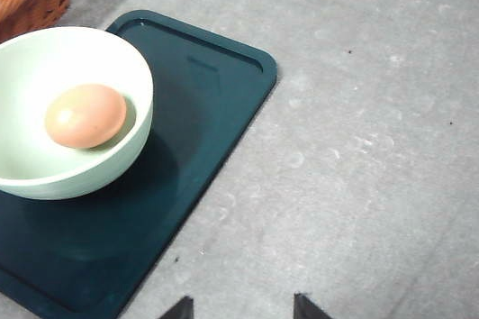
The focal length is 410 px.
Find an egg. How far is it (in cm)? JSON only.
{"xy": [86, 114], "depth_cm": 27.7}
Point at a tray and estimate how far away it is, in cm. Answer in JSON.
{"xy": [73, 259], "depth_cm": 27.3}
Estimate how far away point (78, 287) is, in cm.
26.3
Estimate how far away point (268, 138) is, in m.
0.32
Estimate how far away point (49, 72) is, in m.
0.30
